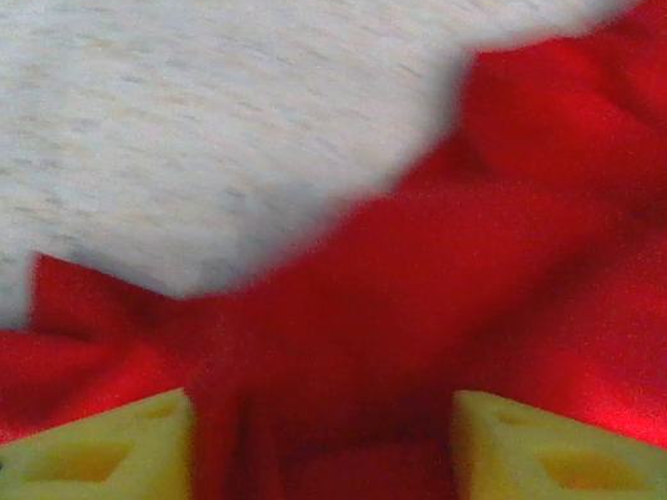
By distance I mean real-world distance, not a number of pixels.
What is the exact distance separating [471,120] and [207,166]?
0.305 ft

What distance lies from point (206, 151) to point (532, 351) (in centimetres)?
12.1

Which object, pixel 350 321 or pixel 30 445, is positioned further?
pixel 350 321

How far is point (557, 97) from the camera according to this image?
159mm

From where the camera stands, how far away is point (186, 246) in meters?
0.18

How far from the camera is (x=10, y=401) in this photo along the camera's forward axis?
5.48 inches

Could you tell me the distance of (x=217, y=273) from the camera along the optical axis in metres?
0.18

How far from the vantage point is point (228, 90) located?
0.566 ft

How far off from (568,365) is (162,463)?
0.10m

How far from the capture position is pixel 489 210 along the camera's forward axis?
0.430 ft

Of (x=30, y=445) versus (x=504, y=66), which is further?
(x=504, y=66)

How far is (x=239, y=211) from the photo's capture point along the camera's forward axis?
177mm

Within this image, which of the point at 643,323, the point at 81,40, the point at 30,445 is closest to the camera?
the point at 30,445

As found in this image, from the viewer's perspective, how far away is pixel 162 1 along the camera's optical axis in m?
0.17

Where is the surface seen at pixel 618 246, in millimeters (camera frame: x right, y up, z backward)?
(76, 1, -133)

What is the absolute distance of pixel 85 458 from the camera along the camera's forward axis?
7.2 cm

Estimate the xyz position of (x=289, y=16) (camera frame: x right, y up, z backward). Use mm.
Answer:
(-15, 83, -173)

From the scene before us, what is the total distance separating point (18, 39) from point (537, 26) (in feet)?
0.60

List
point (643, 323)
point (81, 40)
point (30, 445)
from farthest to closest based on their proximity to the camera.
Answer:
1. point (81, 40)
2. point (643, 323)
3. point (30, 445)

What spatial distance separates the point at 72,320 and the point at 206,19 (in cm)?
11.0

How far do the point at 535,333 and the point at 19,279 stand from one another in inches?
6.47

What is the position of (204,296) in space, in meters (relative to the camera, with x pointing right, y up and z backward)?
(-0.045, -0.016, -0.176)
